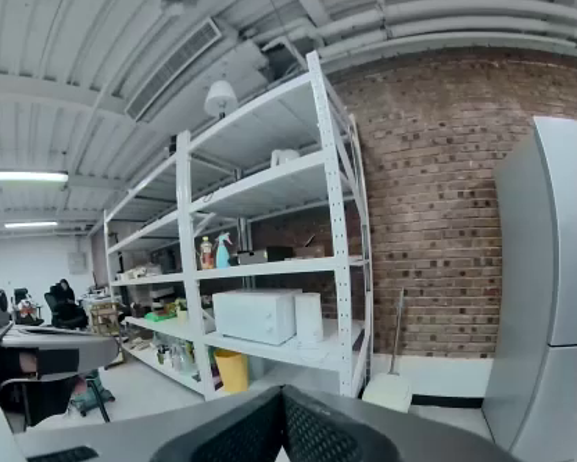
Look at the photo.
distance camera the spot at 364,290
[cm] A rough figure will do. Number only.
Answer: 131
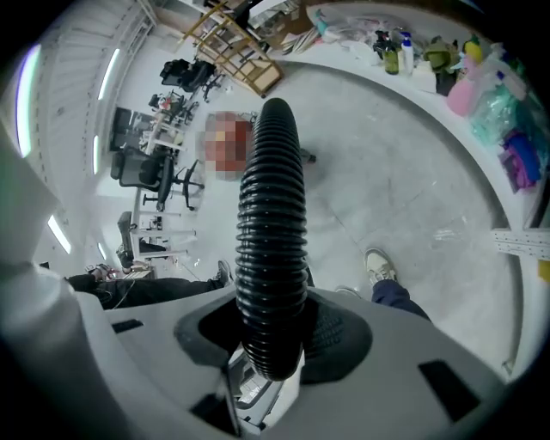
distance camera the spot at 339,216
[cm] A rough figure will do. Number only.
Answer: 55
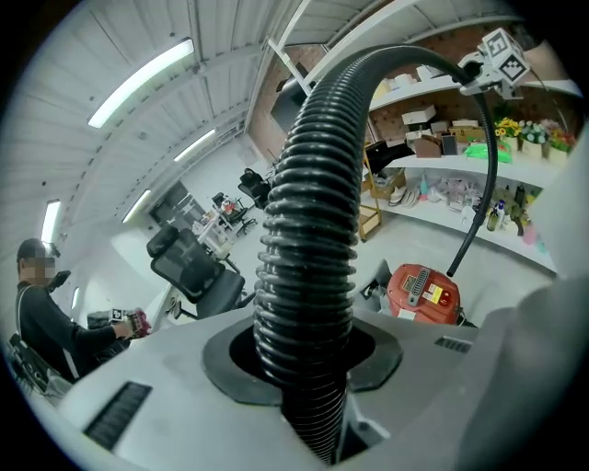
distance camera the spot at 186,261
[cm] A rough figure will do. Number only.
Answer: 106
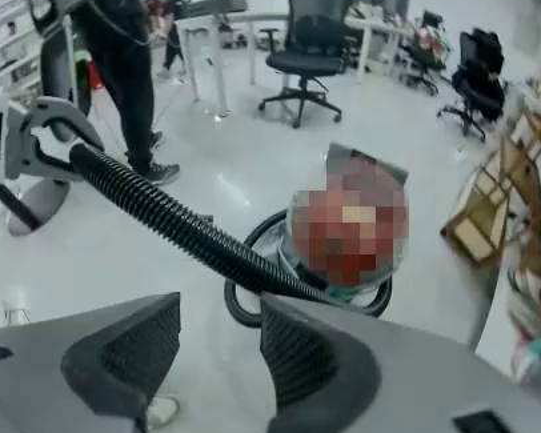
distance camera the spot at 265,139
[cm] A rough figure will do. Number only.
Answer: 130
